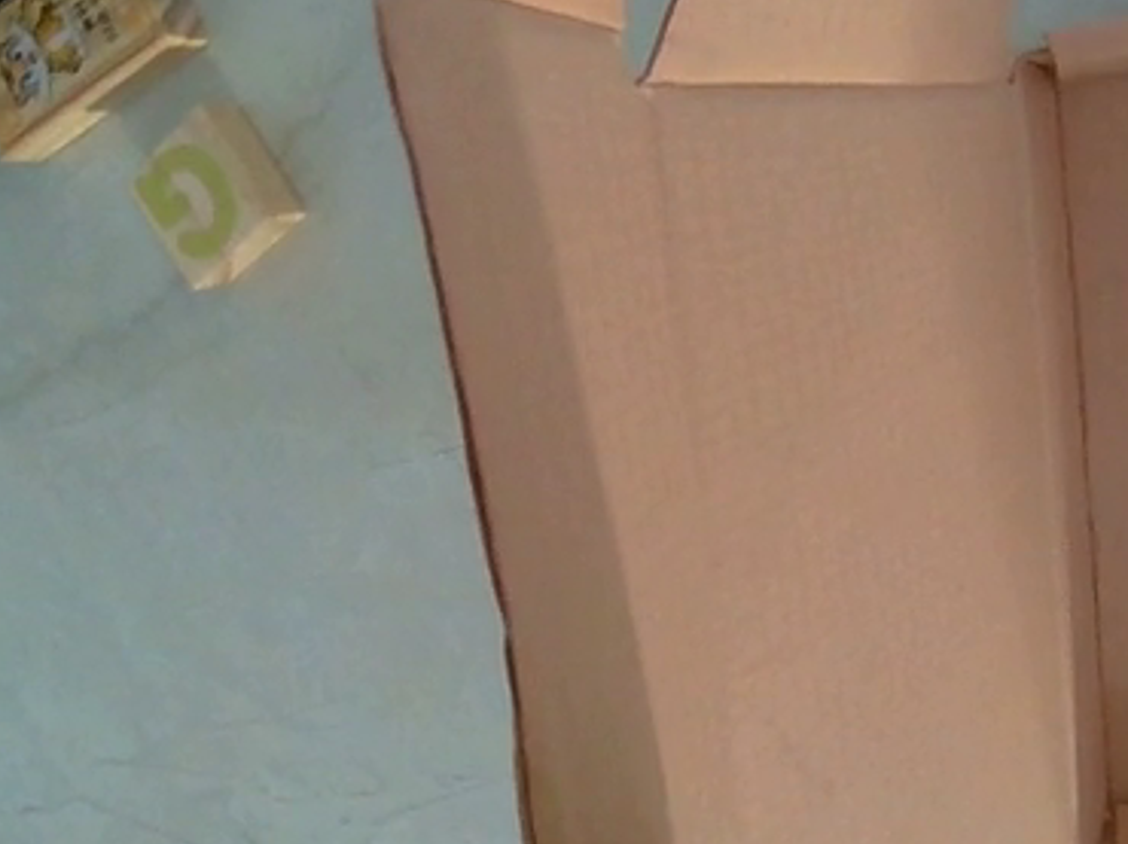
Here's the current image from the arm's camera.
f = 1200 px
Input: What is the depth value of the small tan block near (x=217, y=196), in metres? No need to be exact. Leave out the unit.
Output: 0.26
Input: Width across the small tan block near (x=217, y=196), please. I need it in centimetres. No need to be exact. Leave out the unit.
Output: 3
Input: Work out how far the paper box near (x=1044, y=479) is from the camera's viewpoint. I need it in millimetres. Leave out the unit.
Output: 205
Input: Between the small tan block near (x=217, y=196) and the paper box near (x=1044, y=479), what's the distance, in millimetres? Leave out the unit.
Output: 183
